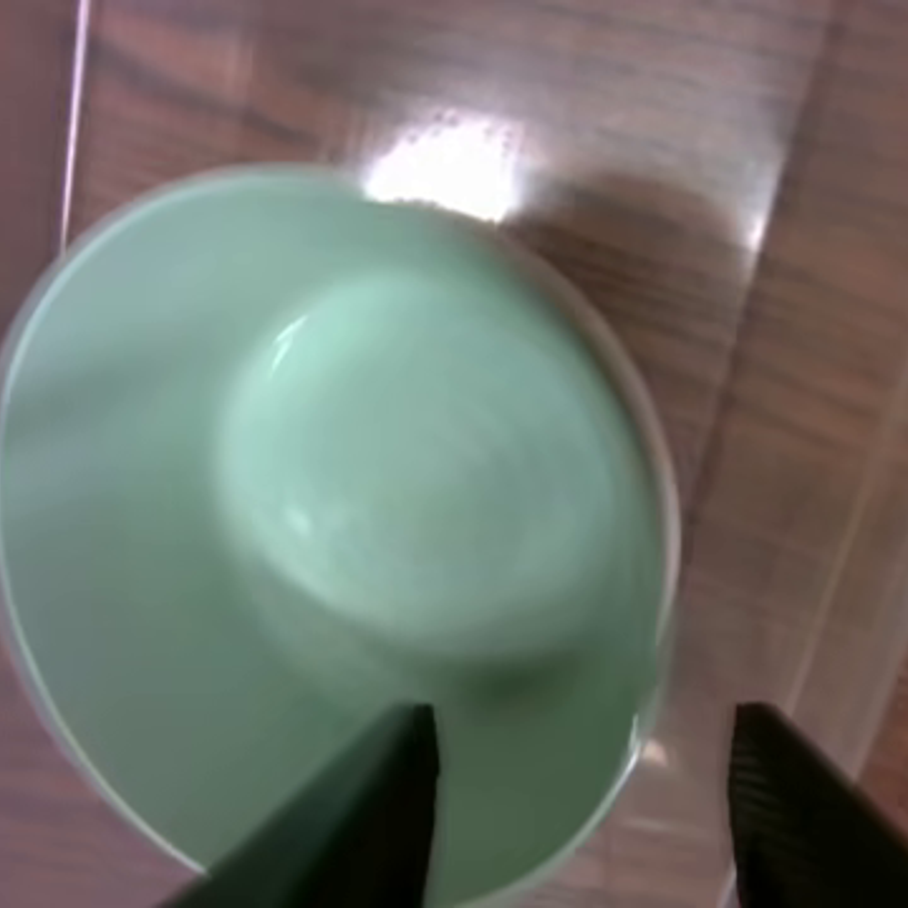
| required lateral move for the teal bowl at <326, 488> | left |
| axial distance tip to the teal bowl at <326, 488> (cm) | 9.2 |
